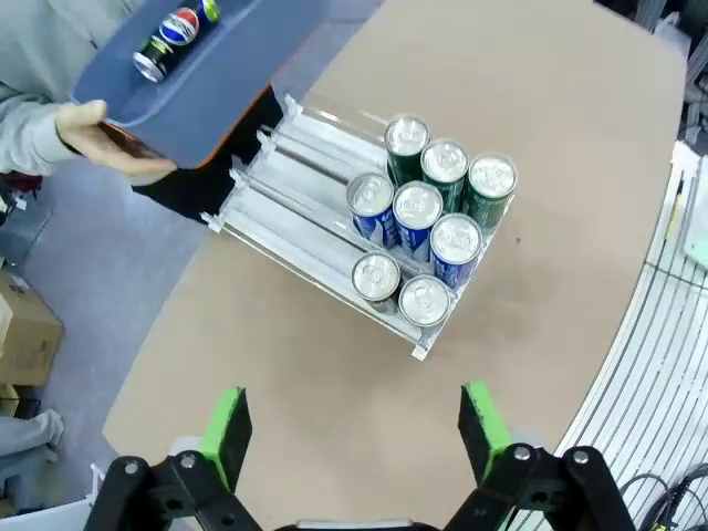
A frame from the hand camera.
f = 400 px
Which way, left or right in the image, would the blue-and-white can @ (370, 190) be shoved if the black can @ (185, 24) were pushed straight into it?
right

Turn this picture upside down. Is the blue-and-white can @ (370, 190) then on the left or right of the black can @ (185, 24)?
left

In a top-to-bottom list of what's in the photo, would the black can @ (185, 24) be placed ahead of the blue-and-white can @ (370, 190)?
yes

Which of the black can @ (185, 24) or the blue-and-white can @ (370, 190) would a wiper moving downward from the image's top border reach sooner?
the black can

